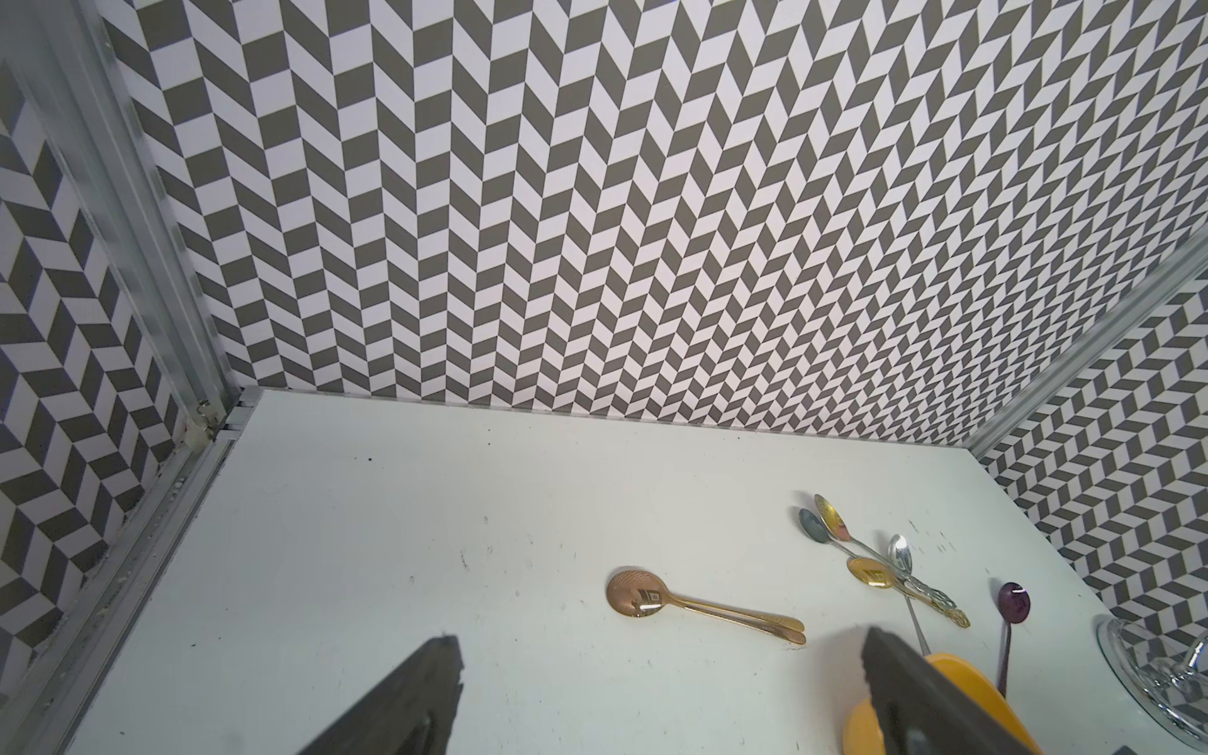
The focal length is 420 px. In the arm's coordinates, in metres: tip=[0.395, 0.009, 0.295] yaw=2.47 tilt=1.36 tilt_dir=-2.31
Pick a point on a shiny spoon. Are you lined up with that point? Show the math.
Shiny spoon: at (639, 593)
Going straight down, the gripper lands: below the picture
Error right in the picture ≈ 0.097 m
Error up in the picture ≈ 0.159 m
Picture right, in the arm's axes = (cos(yaw), sin(yaw)) = (cos(2.47), sin(2.47)) = (-0.783, 0.622)
Picture up, in the arm's axes = (-sin(yaw), cos(yaw)) = (-0.622, -0.783)
Move = error right * picture right + error up * picture up = 0.097 * (-0.783, 0.622) + 0.159 * (-0.622, -0.783) = (-0.175, -0.064) m
Goal = tip + move = (0.395, 0.009) + (-0.175, -0.064) = (0.220, -0.055) m
Distance to move = sqrt((-0.175)^2 + (-0.064)^2) = 0.186 m
Lined up (within 0.02 m)? 0.186 >= 0.02, so no
